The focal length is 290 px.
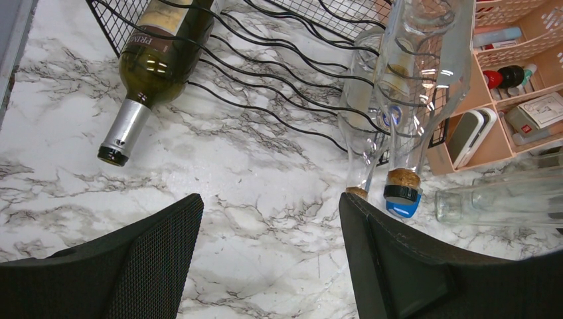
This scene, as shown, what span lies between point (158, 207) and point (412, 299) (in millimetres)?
336

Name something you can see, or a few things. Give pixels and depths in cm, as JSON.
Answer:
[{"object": "green bottle", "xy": [160, 60], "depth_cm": 30.3}]

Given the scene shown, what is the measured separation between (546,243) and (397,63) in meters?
0.487

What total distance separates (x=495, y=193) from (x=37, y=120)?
674 millimetres

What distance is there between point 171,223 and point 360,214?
0.240 feet

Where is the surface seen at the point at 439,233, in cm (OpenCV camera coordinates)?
(24.7, 11.2, 45.2)

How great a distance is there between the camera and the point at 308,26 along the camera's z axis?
45.5 centimetres

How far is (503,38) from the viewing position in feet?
1.799

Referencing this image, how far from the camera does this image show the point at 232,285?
1.167ft

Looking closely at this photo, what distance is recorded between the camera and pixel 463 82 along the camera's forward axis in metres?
0.272

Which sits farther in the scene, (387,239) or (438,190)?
(438,190)

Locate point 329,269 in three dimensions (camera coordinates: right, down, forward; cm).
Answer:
(6.2, 14.6, 39.3)

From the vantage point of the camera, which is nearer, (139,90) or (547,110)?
(139,90)

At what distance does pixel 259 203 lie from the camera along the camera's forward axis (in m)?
0.384

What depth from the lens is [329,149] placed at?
0.426 meters

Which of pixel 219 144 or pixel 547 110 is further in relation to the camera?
pixel 547 110

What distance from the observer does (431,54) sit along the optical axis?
0.268 m

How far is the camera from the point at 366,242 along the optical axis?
0.107 meters
